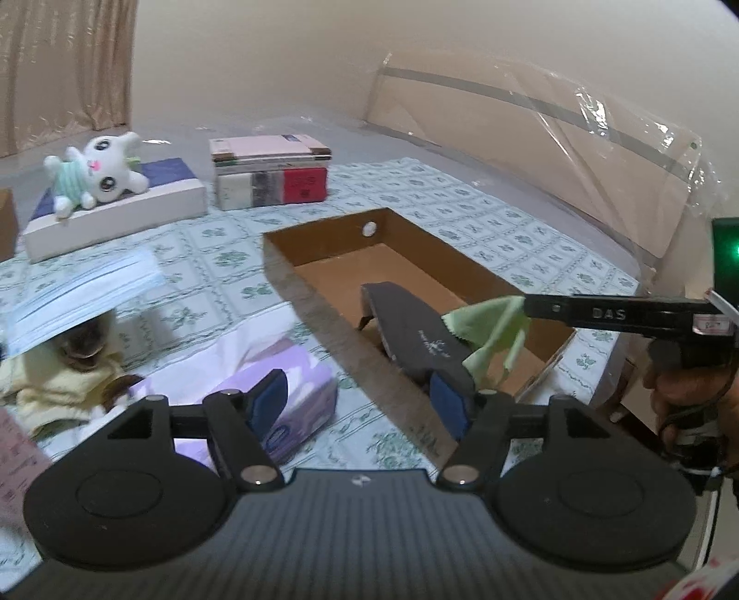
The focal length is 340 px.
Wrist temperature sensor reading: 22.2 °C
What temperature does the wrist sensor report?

The wrist sensor reports a temperature of 22.2 °C.

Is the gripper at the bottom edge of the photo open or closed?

The gripper is open.

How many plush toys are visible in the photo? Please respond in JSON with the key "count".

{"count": 1}

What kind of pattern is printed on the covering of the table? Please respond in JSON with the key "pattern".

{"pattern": "floral"}

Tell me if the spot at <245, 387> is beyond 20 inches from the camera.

No

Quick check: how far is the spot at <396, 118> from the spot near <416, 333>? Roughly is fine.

About 63 inches

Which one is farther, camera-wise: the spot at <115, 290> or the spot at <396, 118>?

The spot at <396, 118>

